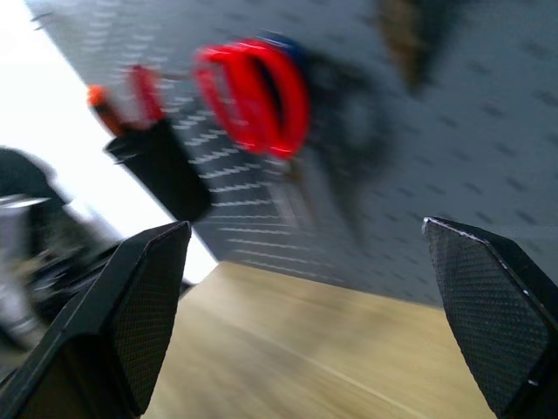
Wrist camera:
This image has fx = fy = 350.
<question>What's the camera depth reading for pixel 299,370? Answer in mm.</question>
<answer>353 mm</answer>
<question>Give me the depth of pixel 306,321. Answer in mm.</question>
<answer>407 mm</answer>
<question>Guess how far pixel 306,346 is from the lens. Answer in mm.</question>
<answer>374 mm</answer>
